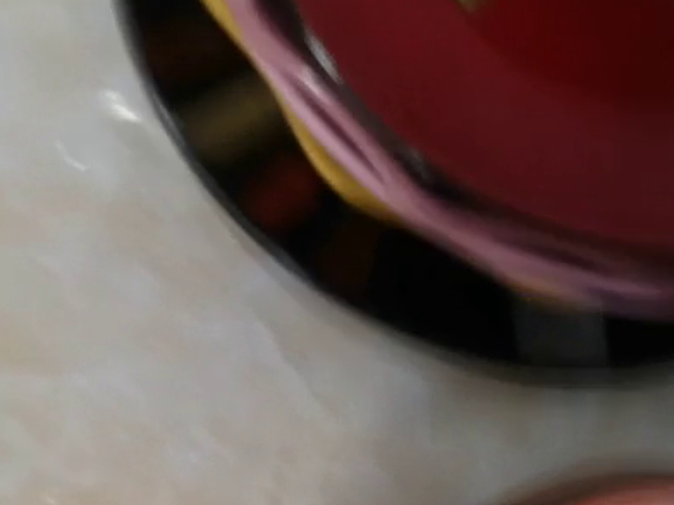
Query: Which of the two, pixel (343, 387) or pixel (332, 162), is further from the camera?
Result: Pixel (343, 387)
Query: Which of the two, pixel (306, 23) or pixel (114, 90), is further from the camera?
Result: Pixel (114, 90)
Query: Which of the two, pixel (482, 380) or pixel (391, 155), is further from the camera?
Result: Pixel (482, 380)
Query: Tell me the distance from the camera to pixel (112, 95). (in mm)
Result: 220 mm
Query: Distance, pixel (114, 90) to pixel (391, 155)? (in mm)
Result: 93 mm
Query: How far from pixel (306, 23) is pixel (112, 95)? (in mm)
Result: 81 mm
